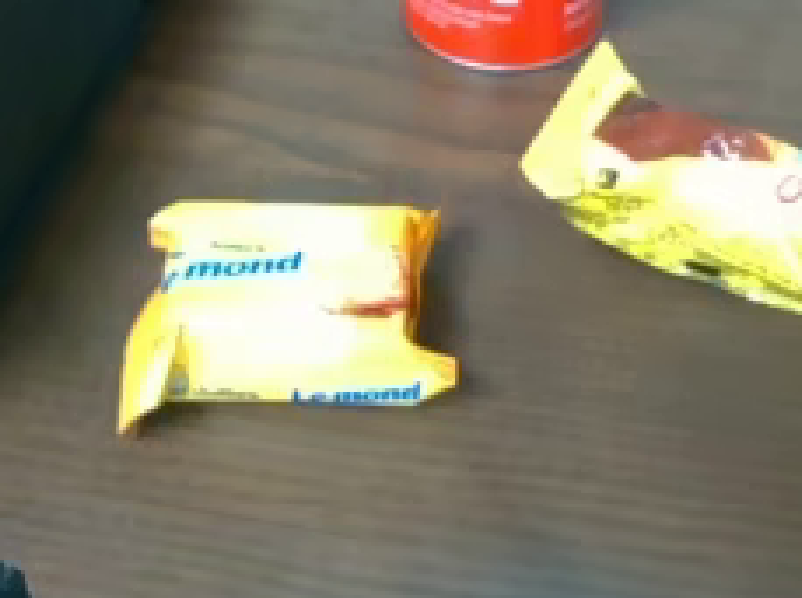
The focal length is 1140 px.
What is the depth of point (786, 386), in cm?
28.7
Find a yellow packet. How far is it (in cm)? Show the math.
Pixel: (281, 309)
Opposite edges: (137, 319), (416, 292)
Apparent size = √((416 − 137)² + (319 − 292)²) = 280 px
Actual size ≈ 6.4 cm
Distance from the camera = focal length × actual size / apparent size = 1140 × 6.4 / 280 = 26.1 cm
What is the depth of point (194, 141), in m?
0.33
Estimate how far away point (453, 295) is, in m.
0.30
